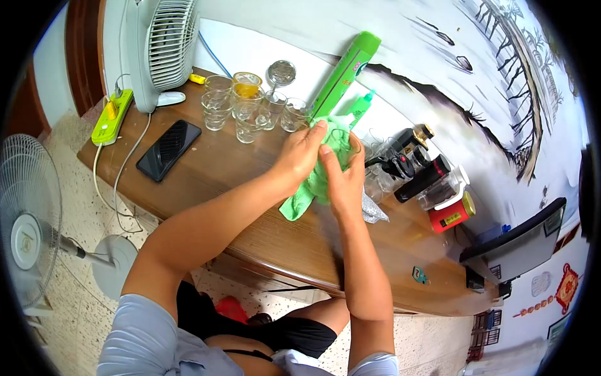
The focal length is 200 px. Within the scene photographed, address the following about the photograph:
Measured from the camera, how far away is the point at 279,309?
99.6 centimetres

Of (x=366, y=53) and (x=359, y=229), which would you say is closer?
(x=359, y=229)

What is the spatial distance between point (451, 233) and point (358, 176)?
76.2 cm

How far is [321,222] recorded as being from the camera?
16.67 inches

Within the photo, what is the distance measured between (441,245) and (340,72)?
73.6cm

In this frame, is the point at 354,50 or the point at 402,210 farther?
the point at 402,210

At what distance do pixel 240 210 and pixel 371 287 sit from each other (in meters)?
0.268

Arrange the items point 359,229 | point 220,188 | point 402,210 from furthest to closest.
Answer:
point 402,210 > point 220,188 > point 359,229

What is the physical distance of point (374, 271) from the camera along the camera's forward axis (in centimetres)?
31.6

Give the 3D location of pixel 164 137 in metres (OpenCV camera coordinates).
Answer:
(-0.390, -0.147, 0.447)

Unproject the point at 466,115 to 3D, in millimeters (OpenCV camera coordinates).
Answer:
(546, -244, 433)

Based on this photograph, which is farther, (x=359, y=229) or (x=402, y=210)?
(x=402, y=210)

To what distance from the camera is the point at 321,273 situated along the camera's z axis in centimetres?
36.8

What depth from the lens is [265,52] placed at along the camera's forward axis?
53.22 inches

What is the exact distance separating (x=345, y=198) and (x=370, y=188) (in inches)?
13.40

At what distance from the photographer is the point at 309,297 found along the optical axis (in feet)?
3.661

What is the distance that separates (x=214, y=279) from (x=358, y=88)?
111.6cm

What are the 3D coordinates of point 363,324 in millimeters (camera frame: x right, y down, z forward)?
(124, 265, 298)

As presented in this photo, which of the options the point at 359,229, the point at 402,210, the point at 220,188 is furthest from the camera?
the point at 402,210

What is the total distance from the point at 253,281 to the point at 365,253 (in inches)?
31.92

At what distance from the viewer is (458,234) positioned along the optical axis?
2.404ft

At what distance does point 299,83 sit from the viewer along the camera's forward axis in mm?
1336

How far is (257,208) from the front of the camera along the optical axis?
0.288 m
